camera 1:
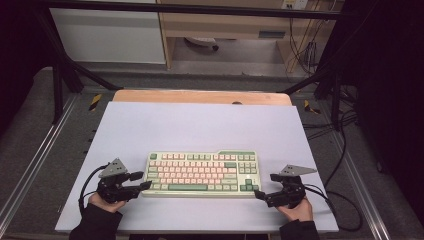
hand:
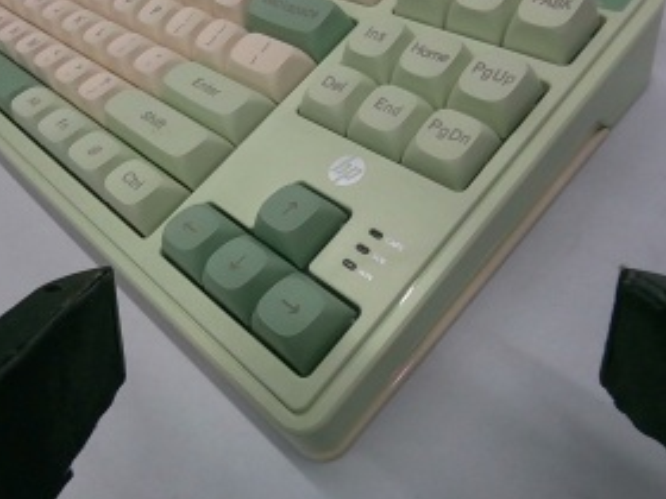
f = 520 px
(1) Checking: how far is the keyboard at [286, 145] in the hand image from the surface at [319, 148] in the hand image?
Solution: 1.0 centimetres.
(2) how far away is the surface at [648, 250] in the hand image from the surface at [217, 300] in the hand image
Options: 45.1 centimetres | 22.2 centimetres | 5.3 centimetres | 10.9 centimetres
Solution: 10.9 centimetres
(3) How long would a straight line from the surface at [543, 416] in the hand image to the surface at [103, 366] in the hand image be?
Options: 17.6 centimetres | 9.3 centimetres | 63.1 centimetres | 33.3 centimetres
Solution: 9.3 centimetres
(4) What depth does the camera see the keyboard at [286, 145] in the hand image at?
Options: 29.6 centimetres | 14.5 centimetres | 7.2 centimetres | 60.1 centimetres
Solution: 14.5 centimetres
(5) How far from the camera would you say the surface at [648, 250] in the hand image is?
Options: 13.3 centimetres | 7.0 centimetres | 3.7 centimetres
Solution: 13.3 centimetres
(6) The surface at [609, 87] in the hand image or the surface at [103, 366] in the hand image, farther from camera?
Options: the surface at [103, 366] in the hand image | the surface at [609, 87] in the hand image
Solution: the surface at [609, 87] in the hand image
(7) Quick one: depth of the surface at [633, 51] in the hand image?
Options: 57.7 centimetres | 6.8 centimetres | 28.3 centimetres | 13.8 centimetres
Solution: 13.8 centimetres
